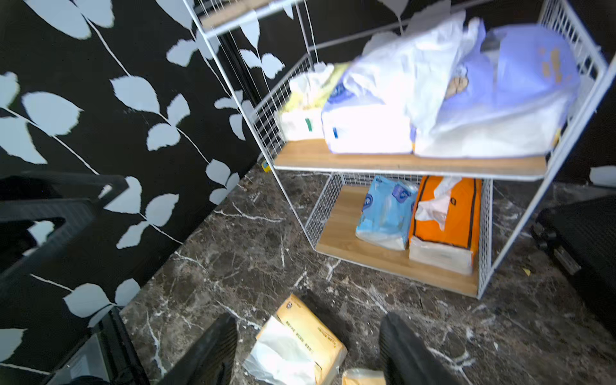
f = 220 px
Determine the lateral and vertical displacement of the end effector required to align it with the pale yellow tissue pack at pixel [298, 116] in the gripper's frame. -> Shift it 11 mm left and 49 mm up.
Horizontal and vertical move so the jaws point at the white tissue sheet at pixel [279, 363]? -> About 40 mm left and 263 mm down.
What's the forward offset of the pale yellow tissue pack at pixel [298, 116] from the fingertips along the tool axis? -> That'd be 246 mm.
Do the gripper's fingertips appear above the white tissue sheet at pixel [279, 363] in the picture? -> Yes.
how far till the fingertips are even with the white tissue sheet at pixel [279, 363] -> Estimated 124 mm.
